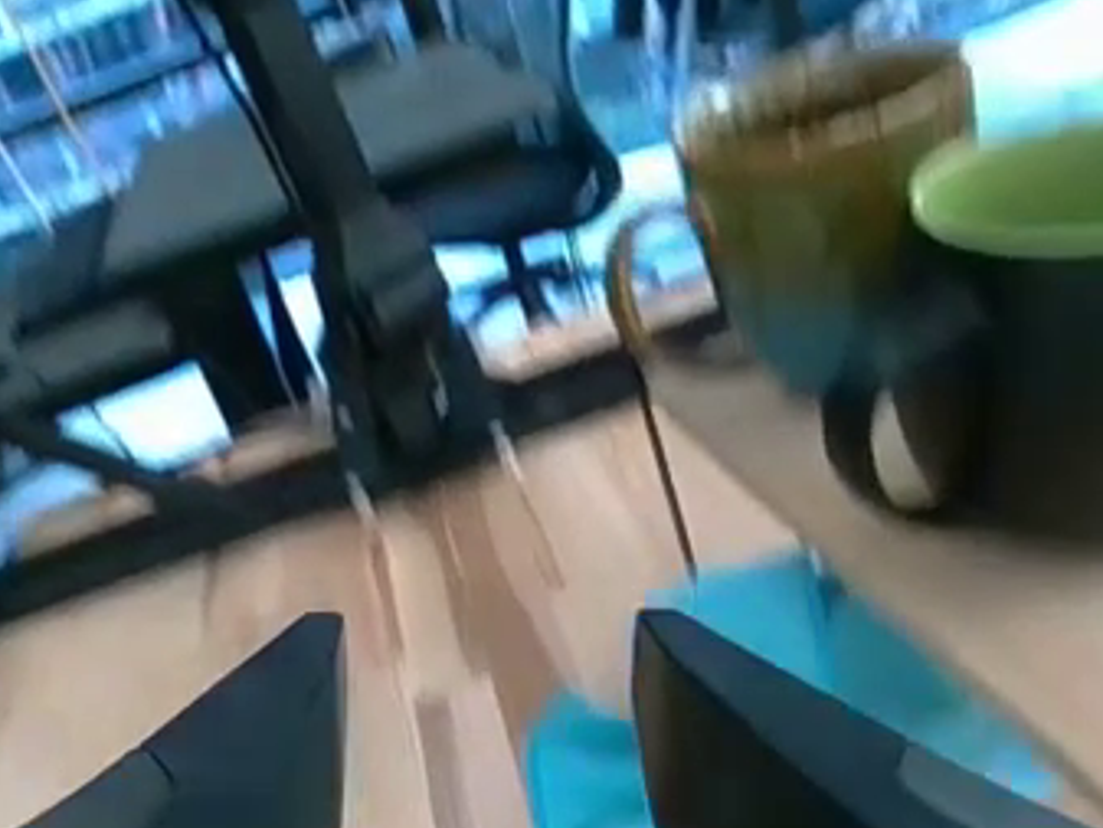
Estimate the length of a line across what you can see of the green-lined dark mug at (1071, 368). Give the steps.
Real size ≈ 11.6 cm
Opposite edges: (1071, 129), (1071, 538)
Size in pixels = 538 − 129 = 409 px
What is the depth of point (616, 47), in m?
3.334
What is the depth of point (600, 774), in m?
0.456
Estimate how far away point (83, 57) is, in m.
3.321
